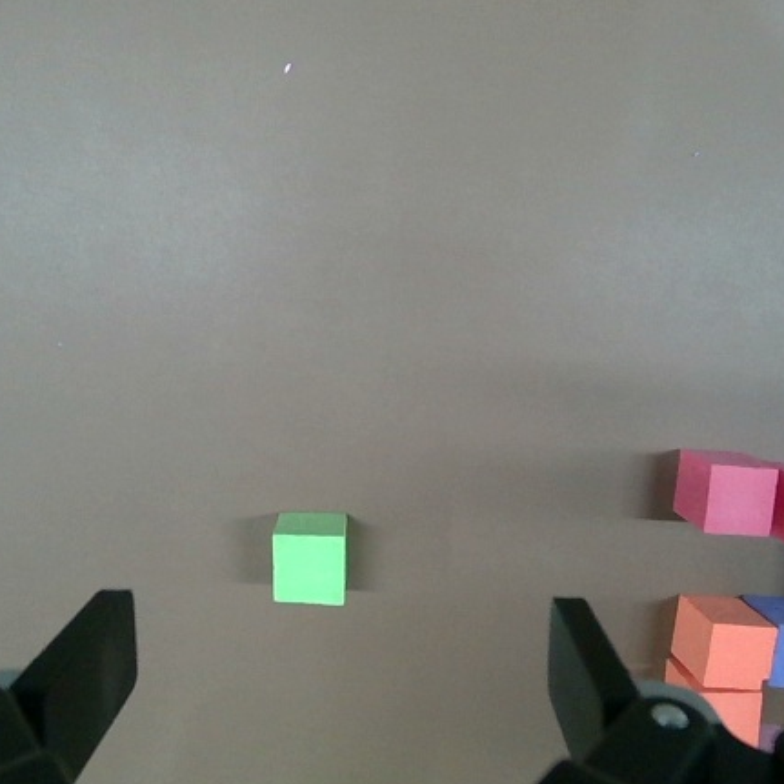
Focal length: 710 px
In this image, the depth of the cube located at 306,537 is roughly 57.8 cm.
The cube located at 306,537 is roughly 6.0 cm across.
